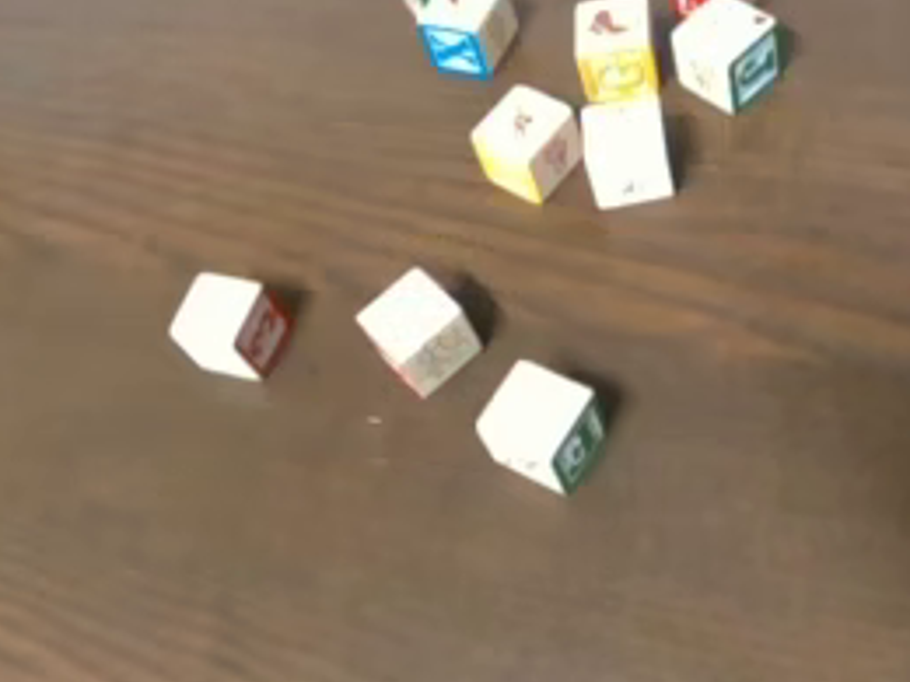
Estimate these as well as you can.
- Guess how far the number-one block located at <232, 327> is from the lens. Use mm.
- It's 438mm away.
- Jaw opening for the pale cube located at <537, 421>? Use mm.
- About 40mm, judging by the image.
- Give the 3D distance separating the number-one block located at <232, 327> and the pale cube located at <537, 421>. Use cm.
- approx 13cm
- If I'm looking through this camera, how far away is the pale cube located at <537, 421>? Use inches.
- Its depth is about 15in.
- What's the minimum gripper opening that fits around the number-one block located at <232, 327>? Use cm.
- Approximately 4cm.
